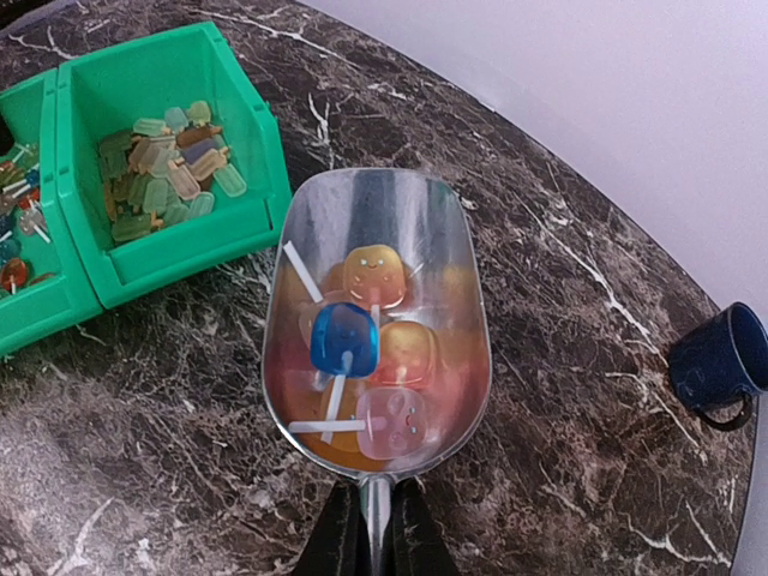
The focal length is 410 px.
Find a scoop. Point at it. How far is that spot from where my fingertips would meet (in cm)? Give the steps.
Where the fingertips would meet: pixel (374, 497), depth ≈ 9.4 cm
Scoop: pixel (420, 407), depth ≈ 9.6 cm
Ahead = object depth - fingertip depth = 9.6 - 9.4 = 0.2 cm
Right of the fingertips ≈ 1.1 cm
Down from the fingertips ≈ -2.3 cm
Distance = sqrt(ahead^2 + right^2 + down^2) = sqrt(0.2^2 + 1.1^2 + (-2.3)^2) = 2.6 cm
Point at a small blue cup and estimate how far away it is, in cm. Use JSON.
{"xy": [718, 363], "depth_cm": 26.6}
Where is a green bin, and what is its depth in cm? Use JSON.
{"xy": [118, 84], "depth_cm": 23.6}
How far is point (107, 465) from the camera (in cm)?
19.1
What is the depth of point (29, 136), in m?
0.21
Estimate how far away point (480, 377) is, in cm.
9.7
